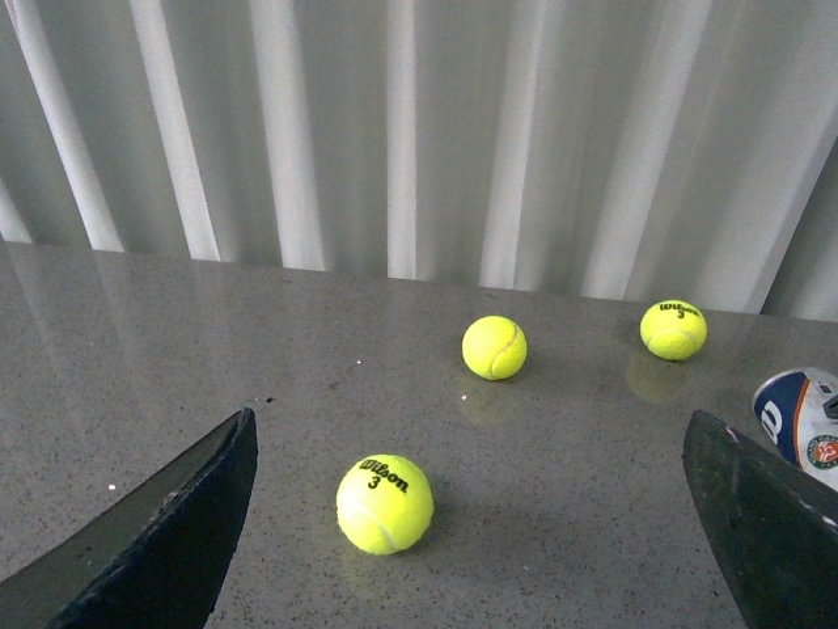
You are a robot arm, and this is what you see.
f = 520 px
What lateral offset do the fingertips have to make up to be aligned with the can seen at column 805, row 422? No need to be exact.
My estimate is 0.30 metres right.
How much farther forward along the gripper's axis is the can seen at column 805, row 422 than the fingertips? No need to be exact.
About 0.24 metres along the axis.
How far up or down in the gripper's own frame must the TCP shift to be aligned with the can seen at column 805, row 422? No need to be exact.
Move 0.20 metres down.
